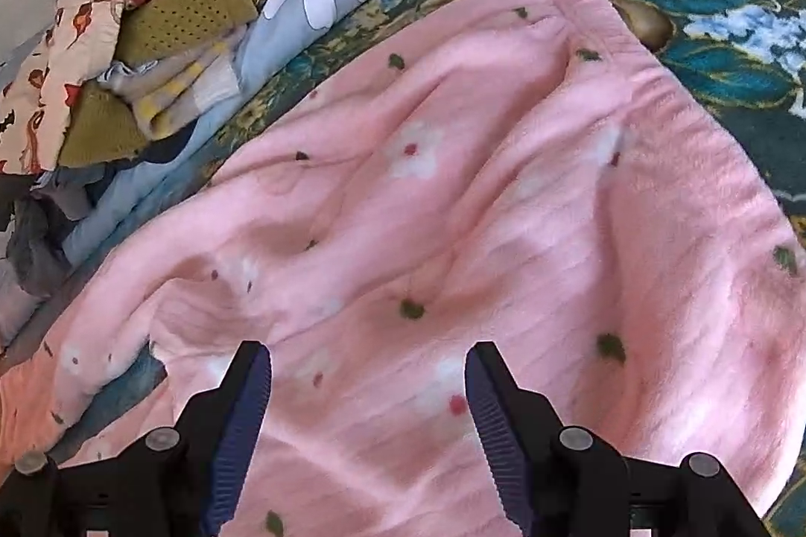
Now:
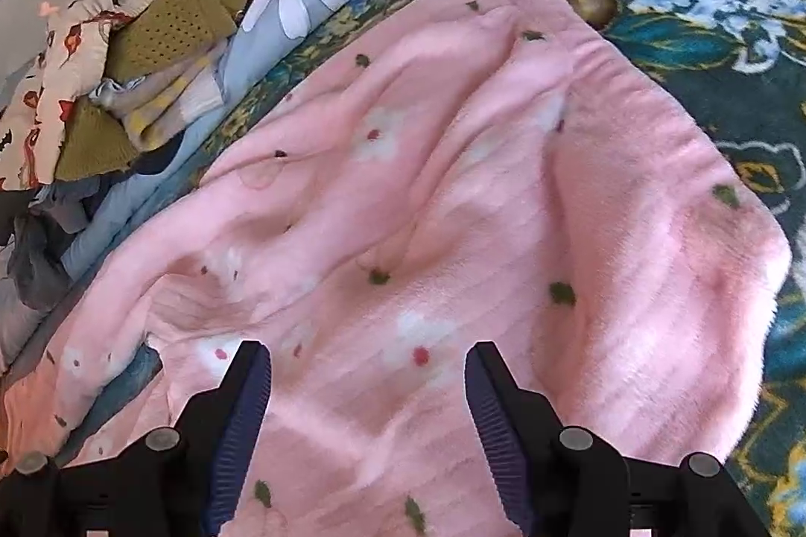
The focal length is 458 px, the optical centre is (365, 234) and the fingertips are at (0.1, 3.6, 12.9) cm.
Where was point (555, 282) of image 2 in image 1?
[603, 333]
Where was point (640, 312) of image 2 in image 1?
[696, 384]
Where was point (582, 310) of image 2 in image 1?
[634, 372]
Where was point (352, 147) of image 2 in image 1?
[387, 162]
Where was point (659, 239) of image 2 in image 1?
[720, 305]
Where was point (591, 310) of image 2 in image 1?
[645, 376]
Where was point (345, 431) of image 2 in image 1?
[370, 478]
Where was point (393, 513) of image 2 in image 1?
out of view
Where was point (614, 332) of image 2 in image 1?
[669, 403]
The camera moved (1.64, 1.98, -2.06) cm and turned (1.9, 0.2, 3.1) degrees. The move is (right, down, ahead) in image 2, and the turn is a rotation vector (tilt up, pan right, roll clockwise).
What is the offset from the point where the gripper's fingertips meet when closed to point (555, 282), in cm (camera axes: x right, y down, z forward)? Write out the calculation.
Match in image 1: (603, 333)
Lens distortion: too large to triangulate
Depth by eye ≈ 18.3 cm
Right of the camera ≈ 8.1 cm
Down from the camera ≈ 2.1 cm
From the fingertips = (right, down, depth) - fingertips = (8.1, 2.1, 18.3) - (0.1, 3.6, 12.9) = (8.0, -1.5, 5.4) cm
Is that point where the fingertips would close? no
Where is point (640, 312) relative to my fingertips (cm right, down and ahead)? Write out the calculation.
Match in image 1: (696, 384)
Lens distortion: too large to triangulate
Depth by eye ≈ 13.5 cm
Right of the camera ≈ 9.4 cm
Down from the camera ≈ 2.7 cm
From the fingertips = (right, down, depth) - fingertips = (9.4, 2.7, 13.5) - (0.1, 3.6, 12.9) = (9.3, -0.9, 0.6) cm
Is that point where the fingertips would close? no
